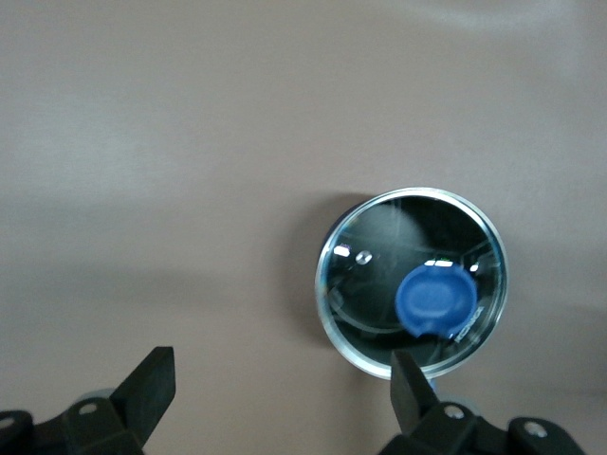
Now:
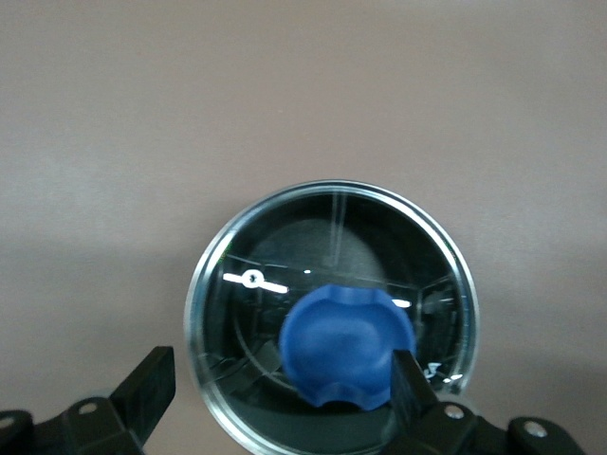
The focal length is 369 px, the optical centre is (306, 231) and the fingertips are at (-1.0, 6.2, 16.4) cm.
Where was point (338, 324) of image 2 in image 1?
[429, 286]
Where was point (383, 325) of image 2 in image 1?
[457, 286]
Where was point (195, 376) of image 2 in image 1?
[325, 316]
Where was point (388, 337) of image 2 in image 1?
[460, 293]
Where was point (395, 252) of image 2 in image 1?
[440, 228]
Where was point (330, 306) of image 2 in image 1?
[424, 276]
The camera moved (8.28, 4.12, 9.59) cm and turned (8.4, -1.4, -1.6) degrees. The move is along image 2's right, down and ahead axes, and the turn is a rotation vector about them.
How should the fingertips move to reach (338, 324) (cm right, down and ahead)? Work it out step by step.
Match in image 1: (429, 286)
Lens distortion: small
Without the rotation = (429, 286) rotated by (-8.4, 1.4, 1.6) degrees = (441, 347)
Disparity in x = 441 - 338 = 103 px
Pixels from centre = 441 - 306 = 135 px
Depth = (focal length * move right - pixels from centre * move ahead) / disparity = (369 * 8.28 - 135 * 9.59) / 103 = (3055.32 - 1294.65) / 103 = 1760.67 / 103 = 17.1 cm
Right of the camera = (x - centre x) * depth / focal length = (338 - 306) * 17.1 / 369 = 1.5 cm
Down from the camera = (y - centre y) * depth / focal length = (324 - 231) * 17.1 / 369 = 4.3 cm
Offset = (right, down, depth) - fingertips = (1.5, 4.3, 17.1) - (-1.0, 6.2, 16.4) = (2.5, -1.9, 0.7) cm
If I closed now, would that point be between the fingertips? maybe
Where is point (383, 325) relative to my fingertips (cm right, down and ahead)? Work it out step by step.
Match in image 1: (457, 286)
Lens distortion: small
Without the rotation = (457, 286) rotated by (-8.4, 1.4, 1.6) degrees = (471, 348)
Disparity in x = 471 - 383 = 88 px
Pixels from centre = 471 - 306 = 165 px
Depth = (focal length * move right - pixels from centre * move ahead) / disparity = (369 * 8.28 - 165 * 9.59) / 88 = (3055.32 - 1582.35) / 88 = 1472.97 / 88 = 16.7 cm
Right of the camera = (x - centre x) * depth / focal length = (383 - 306) * 16.7 / 369 = 3.5 cm
Down from the camera = (y - centre y) * depth / focal length = (325 - 231) * 16.7 / 369 = 4.3 cm
Offset = (right, down, depth) - fingertips = (3.5, 4.3, 16.7) - (-1.0, 6.2, 16.4) = (4.5, -1.9, 0.3) cm
If I closed now, would that point be between the fingertips? maybe
